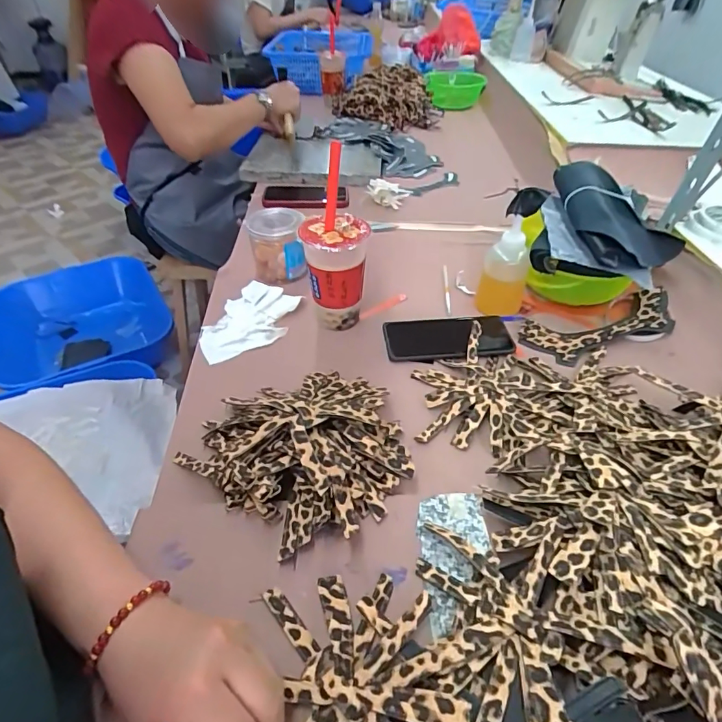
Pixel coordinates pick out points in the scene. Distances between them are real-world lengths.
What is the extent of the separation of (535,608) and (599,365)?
12.86 inches

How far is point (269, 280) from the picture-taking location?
69.6 cm

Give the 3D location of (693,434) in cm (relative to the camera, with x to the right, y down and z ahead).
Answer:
(31.6, 7.0, 42.8)

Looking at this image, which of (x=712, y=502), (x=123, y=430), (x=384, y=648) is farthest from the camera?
(x=123, y=430)

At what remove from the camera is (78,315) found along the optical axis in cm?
166.0

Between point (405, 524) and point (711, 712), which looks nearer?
point (711, 712)

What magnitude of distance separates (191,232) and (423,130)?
68.3 cm

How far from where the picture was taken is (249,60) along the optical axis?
2.24 metres

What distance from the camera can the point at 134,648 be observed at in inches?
10.65

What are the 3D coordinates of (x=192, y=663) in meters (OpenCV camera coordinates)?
(-0.092, 0.165, 0.247)

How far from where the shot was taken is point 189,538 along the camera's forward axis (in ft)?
1.24

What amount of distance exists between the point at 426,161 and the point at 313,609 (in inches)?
38.97

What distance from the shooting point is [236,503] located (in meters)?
0.39

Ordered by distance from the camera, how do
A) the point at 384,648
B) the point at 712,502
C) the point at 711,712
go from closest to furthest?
the point at 711,712 < the point at 384,648 < the point at 712,502

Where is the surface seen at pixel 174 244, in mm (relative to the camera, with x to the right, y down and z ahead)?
(-457, -285, 1105)

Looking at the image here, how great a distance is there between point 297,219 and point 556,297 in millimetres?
402

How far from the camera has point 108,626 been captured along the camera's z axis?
276 millimetres

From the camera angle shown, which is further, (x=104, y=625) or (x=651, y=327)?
(x=651, y=327)

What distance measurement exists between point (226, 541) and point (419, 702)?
7.39 inches

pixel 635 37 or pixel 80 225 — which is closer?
pixel 635 37

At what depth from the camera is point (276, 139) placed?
1.09m

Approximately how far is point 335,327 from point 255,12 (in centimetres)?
205.1

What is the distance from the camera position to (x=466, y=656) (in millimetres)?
305
